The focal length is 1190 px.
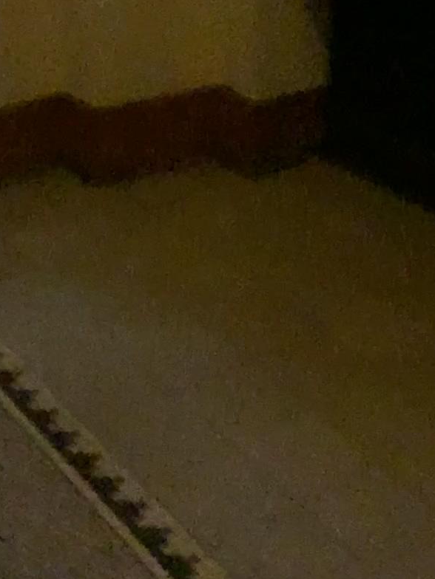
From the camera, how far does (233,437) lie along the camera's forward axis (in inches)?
91.9

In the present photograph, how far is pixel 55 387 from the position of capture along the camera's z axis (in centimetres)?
247

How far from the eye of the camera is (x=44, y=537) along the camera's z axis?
6.90ft

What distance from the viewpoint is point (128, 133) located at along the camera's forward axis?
329 cm

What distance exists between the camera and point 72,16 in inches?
124

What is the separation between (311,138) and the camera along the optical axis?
335 cm

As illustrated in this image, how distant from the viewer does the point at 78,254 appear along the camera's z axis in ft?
9.62

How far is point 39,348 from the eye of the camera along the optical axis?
2.59m
